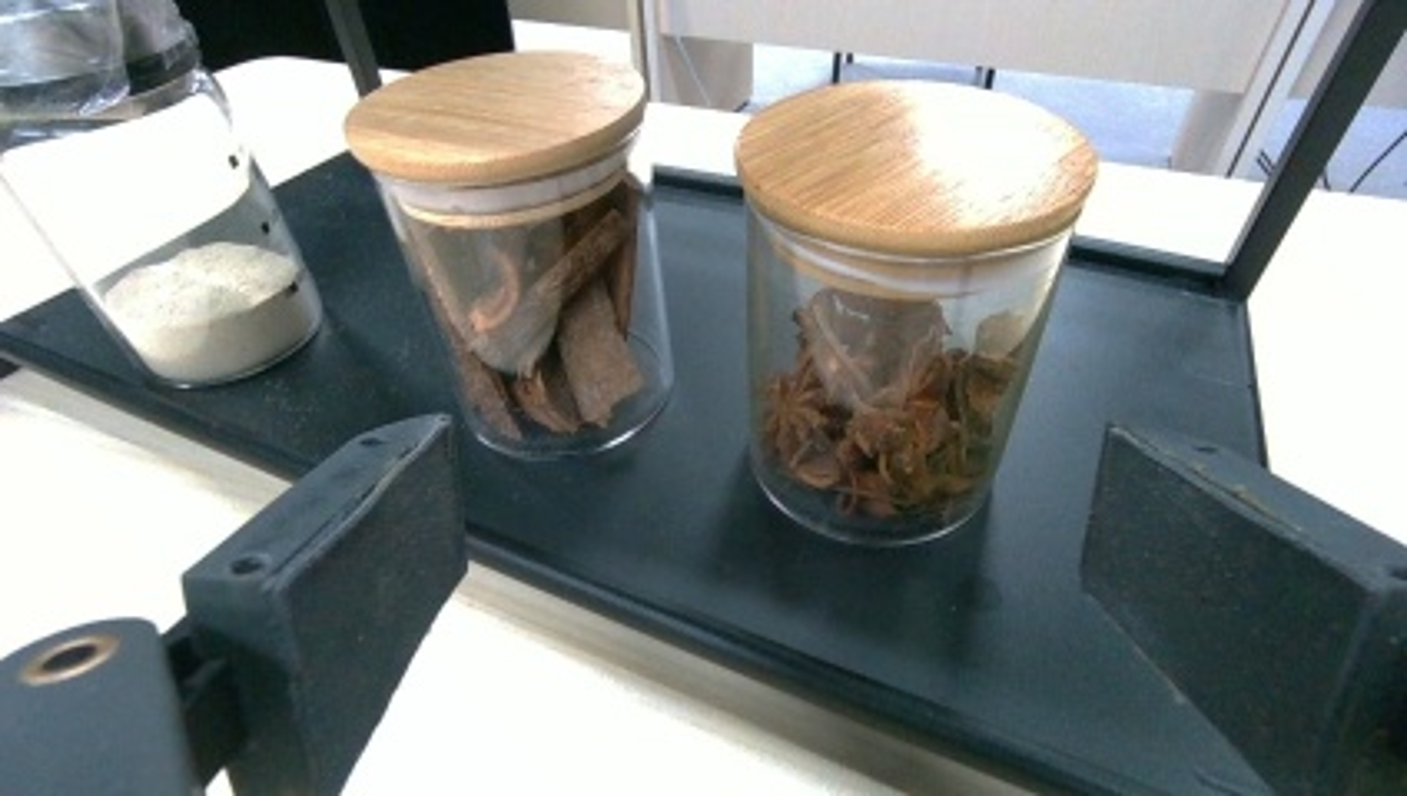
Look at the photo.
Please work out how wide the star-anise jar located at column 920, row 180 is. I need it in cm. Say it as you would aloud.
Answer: six centimetres
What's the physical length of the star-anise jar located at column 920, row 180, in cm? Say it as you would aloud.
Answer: ten centimetres
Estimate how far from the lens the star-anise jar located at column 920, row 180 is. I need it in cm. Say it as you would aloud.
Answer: thirteen centimetres
